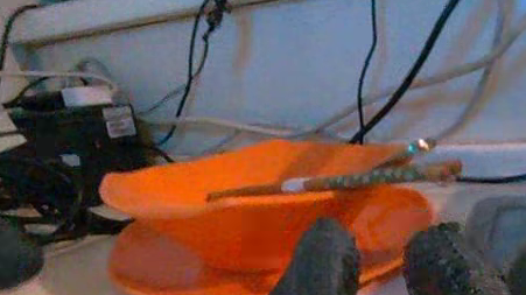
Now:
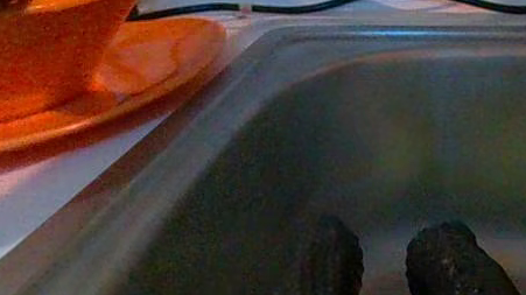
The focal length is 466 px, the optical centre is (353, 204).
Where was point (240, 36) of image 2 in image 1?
[448, 203]
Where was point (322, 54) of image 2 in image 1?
out of view
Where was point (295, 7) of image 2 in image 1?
[494, 178]
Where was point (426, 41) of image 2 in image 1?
out of view
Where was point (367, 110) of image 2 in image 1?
out of view
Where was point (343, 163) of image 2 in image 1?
out of view
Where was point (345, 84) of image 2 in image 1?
out of view
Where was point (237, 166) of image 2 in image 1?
out of view
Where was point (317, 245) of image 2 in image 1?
on the gripper
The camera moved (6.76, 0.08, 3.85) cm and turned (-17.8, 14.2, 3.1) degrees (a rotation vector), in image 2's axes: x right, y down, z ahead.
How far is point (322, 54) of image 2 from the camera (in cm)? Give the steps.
In image 1: out of view, so can't triangulate
Depth ~ 31.3 cm
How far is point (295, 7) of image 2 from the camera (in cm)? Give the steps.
In image 1: (494, 178)
Lens distortion: small
Corrected for the turn = (494, 178) rotated by (17.8, -14.2, -3.1) degrees = (373, 24)
Shift in x = 373 - 295 = 78 px
Pixels from centre = 373 - 353 = 20 px
Depth = (focal length * move right - pixels from centre * move ahead) / shift = (466 * 6.76 - 20 * 3.85) / 78 = (3150.16 - 77) / 78 = 3073.16 / 78 = 39.4 cm
